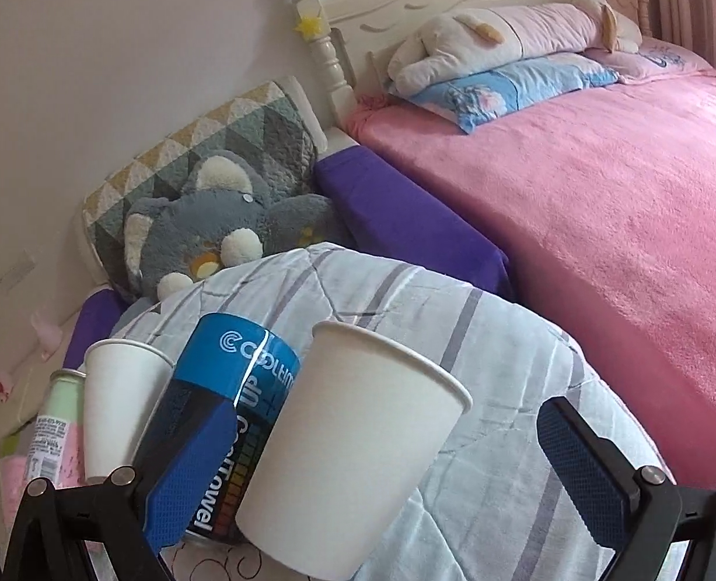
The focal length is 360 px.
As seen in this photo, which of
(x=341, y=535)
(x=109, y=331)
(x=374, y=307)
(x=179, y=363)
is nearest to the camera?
(x=341, y=535)

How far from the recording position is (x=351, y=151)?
2.633 ft

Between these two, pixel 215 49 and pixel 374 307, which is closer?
pixel 374 307

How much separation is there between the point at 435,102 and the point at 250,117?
0.459 m

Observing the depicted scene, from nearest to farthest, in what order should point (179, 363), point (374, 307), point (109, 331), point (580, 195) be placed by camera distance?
point (179, 363)
point (374, 307)
point (580, 195)
point (109, 331)

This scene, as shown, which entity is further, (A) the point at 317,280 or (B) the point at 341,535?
(A) the point at 317,280

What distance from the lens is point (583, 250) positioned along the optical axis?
0.391 metres

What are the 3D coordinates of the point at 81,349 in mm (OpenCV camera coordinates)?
(-635, 129, 634)

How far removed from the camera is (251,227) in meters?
0.745

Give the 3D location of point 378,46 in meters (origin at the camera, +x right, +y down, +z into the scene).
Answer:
(0.047, -0.726, 0.891)

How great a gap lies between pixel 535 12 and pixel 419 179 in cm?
79.4

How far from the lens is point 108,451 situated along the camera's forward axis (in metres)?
0.151

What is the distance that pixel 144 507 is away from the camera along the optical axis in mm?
57

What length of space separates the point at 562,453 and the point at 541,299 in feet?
1.354

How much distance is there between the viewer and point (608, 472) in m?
0.060

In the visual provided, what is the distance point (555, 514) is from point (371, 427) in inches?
3.41

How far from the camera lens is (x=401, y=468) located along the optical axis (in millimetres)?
114

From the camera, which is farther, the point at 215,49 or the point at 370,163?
the point at 215,49

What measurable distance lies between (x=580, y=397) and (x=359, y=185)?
0.587 metres

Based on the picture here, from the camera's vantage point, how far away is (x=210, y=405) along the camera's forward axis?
0.099 metres

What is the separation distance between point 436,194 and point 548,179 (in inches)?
8.04

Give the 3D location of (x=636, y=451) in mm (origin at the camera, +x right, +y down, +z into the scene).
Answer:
(122, 71, 112)

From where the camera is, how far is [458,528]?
0.120m
